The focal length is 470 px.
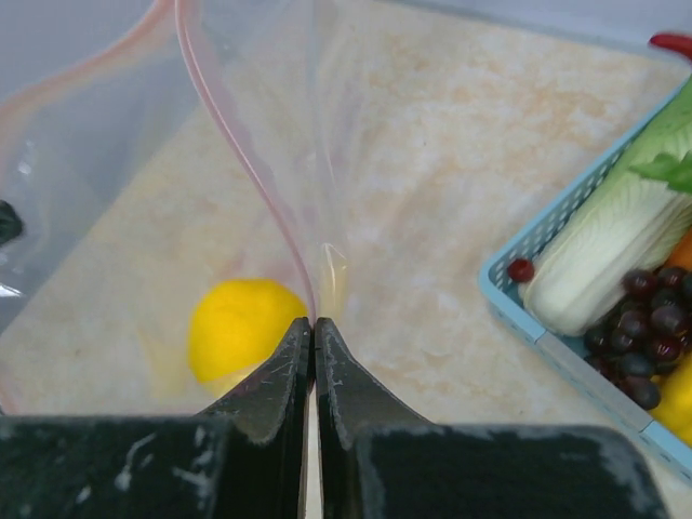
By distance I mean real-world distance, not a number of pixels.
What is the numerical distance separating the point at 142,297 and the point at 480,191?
392mm

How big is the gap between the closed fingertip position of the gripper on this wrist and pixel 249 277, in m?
0.37

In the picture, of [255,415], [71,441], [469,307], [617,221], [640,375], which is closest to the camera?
[71,441]

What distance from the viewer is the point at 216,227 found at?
1.801 feet

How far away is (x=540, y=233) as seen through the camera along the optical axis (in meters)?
0.38

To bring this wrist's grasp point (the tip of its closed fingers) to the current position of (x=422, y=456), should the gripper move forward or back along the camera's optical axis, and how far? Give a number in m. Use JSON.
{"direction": "back", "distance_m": 0.116}

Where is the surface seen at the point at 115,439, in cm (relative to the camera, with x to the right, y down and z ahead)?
(-1.6, 1.3, 3.2)

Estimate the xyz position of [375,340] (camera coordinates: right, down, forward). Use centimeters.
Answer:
(2.8, 7.6, 44.3)

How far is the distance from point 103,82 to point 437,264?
1.600 feet

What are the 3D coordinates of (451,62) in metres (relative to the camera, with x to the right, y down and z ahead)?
(0.128, -0.240, 0.573)

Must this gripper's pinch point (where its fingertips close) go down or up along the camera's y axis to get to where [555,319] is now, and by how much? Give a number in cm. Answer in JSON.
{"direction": "down", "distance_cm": 2.3}

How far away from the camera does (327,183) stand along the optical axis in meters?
0.54

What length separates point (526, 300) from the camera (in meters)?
0.38

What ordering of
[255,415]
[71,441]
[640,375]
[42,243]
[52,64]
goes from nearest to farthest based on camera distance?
[71,441]
[255,415]
[640,375]
[52,64]
[42,243]

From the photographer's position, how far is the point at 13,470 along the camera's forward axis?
0.099 ft

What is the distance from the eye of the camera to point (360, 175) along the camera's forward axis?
531mm

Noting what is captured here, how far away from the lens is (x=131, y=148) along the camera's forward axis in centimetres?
64.8

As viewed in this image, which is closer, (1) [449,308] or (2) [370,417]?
(2) [370,417]

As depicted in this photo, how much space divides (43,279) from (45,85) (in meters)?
0.24

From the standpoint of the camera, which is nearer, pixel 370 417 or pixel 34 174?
pixel 370 417

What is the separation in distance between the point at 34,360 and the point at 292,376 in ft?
1.86

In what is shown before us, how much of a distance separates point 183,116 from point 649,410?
0.63m

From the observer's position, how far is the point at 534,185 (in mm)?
475

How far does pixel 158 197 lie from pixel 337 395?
22.46 inches

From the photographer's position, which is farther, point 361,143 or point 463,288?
point 361,143

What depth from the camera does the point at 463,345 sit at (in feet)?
1.38

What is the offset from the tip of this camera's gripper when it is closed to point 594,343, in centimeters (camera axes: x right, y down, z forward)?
(19.3, 4.0, 20.1)
